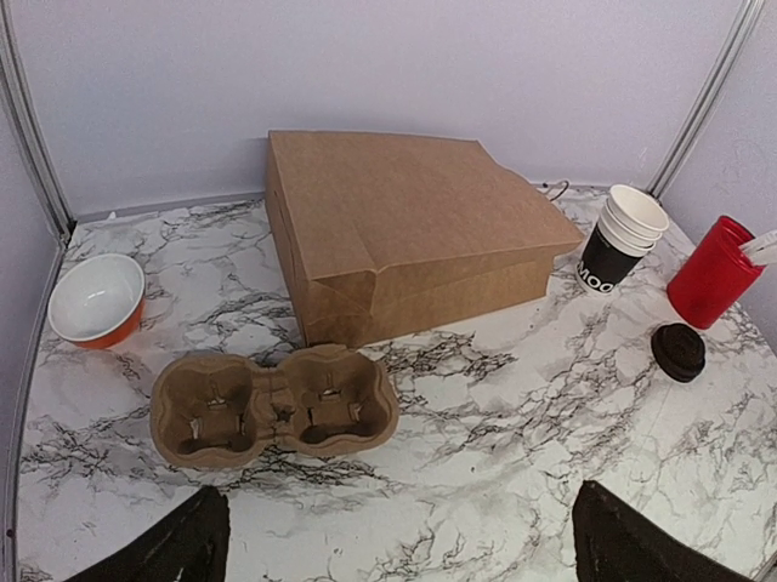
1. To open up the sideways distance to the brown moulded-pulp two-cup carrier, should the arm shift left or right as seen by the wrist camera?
right
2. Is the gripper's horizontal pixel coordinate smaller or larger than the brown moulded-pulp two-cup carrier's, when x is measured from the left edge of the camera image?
larger
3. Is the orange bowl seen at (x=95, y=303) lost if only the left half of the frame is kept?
no
